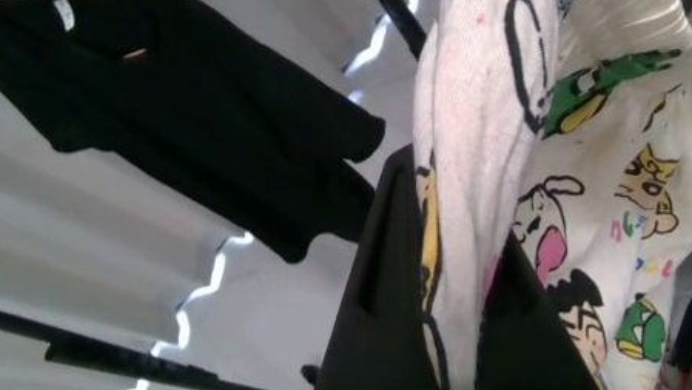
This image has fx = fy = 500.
Input: depth of pixel <310, 338>
No need to be exact. Tell me briefly.
Output: Its depth is about 55 in.
Input: Does pixel <170, 239> lie farther from the camera than pixel <110, 63>? Return a boolean.
Output: True
Input: Please determine whether pixel <82, 67> is closer to the camera than pixel <267, 156>. Return a boolean.
Output: True
Input: Distance of pixel <111, 119> from camera < 20 in? Return a boolean.
Output: False
Input: In this image, is pixel <231, 105> over 60 in away from the camera? Return a boolean.
Output: False
